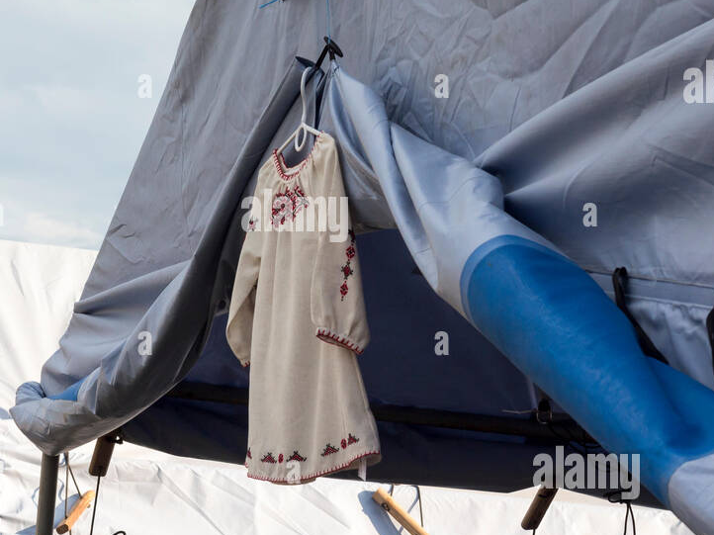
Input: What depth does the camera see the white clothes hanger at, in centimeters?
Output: 429
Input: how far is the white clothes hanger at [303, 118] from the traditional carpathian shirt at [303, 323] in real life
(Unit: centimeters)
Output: 52
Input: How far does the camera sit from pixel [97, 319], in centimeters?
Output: 548
